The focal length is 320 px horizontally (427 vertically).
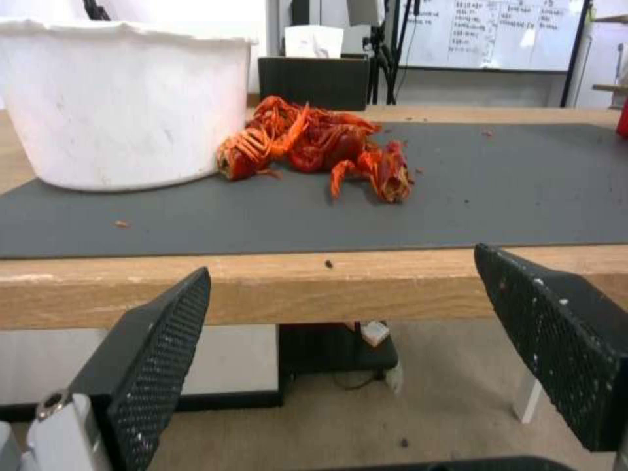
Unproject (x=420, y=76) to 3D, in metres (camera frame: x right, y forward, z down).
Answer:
(0.950, 2.815, -1.072)

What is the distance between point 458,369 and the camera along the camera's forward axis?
1.22 meters

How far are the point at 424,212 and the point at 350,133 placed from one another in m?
0.09

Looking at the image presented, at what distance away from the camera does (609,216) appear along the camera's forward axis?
22.9 centimetres

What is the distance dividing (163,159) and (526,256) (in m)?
0.26

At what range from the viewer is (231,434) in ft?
3.28

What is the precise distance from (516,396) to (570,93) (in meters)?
2.64

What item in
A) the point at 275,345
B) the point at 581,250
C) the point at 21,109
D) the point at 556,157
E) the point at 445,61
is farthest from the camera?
the point at 445,61

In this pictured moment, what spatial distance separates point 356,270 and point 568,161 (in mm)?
333

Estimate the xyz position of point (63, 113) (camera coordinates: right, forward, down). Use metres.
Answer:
(-0.175, 0.220, -0.065)

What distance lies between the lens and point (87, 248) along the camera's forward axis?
182 mm

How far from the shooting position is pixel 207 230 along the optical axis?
20.1 cm

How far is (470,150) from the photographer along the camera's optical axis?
0.39m

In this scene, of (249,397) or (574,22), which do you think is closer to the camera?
(249,397)

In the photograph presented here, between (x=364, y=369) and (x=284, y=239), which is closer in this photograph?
(x=284, y=239)

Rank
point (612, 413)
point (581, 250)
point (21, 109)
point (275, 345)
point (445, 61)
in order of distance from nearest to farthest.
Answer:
point (612, 413) → point (581, 250) → point (21, 109) → point (275, 345) → point (445, 61)

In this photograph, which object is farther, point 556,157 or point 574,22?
point 574,22

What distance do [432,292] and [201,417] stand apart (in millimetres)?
1064

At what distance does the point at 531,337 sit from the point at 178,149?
0.811 feet

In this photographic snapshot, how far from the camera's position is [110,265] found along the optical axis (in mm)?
170

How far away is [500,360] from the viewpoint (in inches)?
49.73

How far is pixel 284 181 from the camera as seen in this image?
0.916ft

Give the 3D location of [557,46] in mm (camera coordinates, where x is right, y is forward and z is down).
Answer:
(2006, 2594, -1184)
